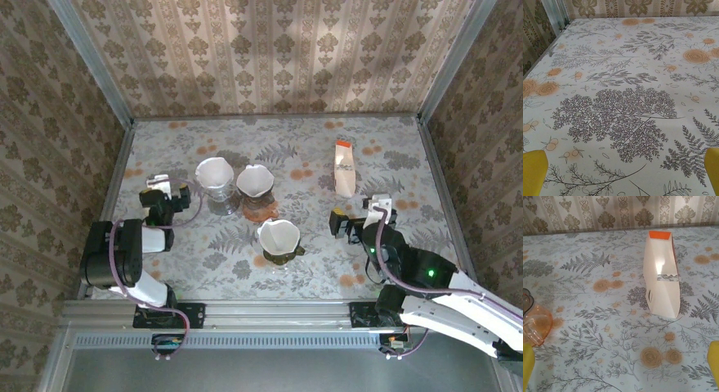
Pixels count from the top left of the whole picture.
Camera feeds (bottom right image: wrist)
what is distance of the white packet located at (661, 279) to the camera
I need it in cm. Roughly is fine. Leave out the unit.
32
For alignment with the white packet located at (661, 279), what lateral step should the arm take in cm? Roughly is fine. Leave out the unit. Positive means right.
8
